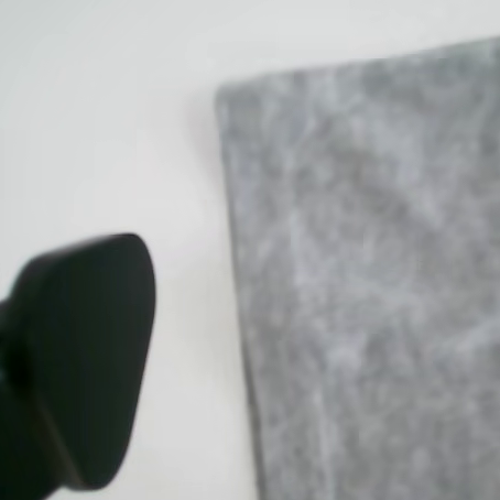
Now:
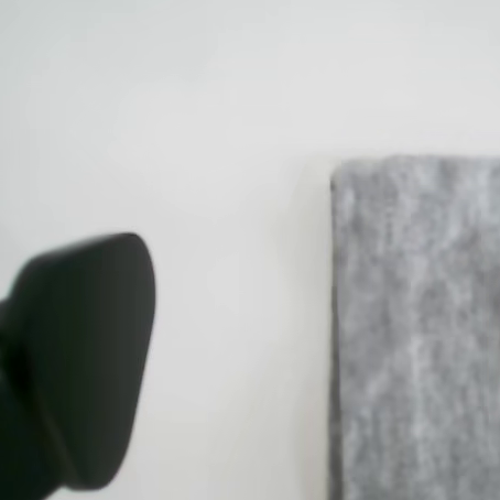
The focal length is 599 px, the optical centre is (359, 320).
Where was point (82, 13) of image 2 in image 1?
[10, 4]
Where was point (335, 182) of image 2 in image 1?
[215, 102]
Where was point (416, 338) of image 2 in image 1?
[290, 214]
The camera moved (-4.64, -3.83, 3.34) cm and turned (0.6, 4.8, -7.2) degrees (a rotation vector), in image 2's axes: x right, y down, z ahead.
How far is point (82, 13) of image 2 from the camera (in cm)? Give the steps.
In image 1: (10, 4)
Lens distortion: small
Corrected for the turn = (10, 4) rotated by (-0.6, -4.8, 7.2) degrees = (-13, -50)
Disparity in x = -13 - 82 = -95 px
Pixels from centre = -13 - 359 = -372 px
Depth = (focal length × move right - pixels from centre × move ahead) / disparity = (599 × (-4.64) - (-372) × 3.34) / (-95) = (-2779.36 - (-1242.48)) / (-95) = -1536.88 / (-95) = 16.2 cm
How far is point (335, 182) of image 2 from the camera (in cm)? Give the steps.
In image 1: (215, 102)
Lens distortion: small
Corrected for the turn = (215, 102) rotated by (-0.6, -4.8, 7.2) degrees = (190, 85)
Disparity in x = 190 - 335 = -145 px
Pixels from centre = 190 - 359 = -169 px
Depth = (focal length × move right - pixels from centre × move ahead) / disparity = (599 × (-4.64) - (-169) × 3.34) / (-145) = (-2779.36 - (-564.46)) / (-145) = -2214.9 / (-145) = 15.3 cm
